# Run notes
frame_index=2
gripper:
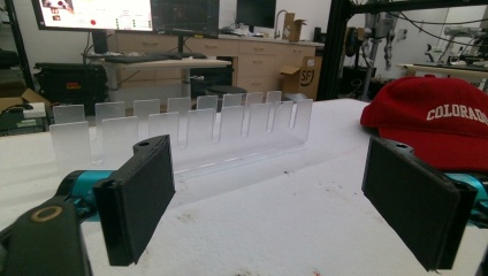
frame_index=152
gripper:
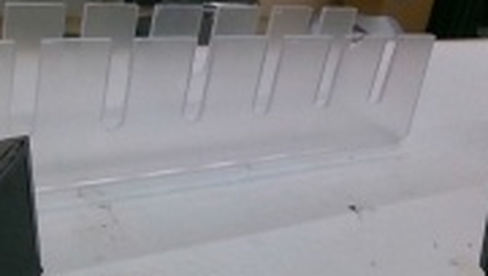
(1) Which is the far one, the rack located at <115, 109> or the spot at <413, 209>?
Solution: spot at <413, 209>
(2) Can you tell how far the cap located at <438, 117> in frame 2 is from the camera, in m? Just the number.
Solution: 0.36
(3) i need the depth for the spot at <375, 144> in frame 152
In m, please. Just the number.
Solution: 0.36
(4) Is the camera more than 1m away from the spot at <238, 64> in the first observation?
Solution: Yes
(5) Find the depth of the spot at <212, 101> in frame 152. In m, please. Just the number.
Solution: 0.28
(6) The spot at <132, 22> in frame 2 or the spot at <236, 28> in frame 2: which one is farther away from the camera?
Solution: spot at <236, 28> in frame 2
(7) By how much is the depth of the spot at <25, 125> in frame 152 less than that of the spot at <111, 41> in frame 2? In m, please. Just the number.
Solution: 2.07
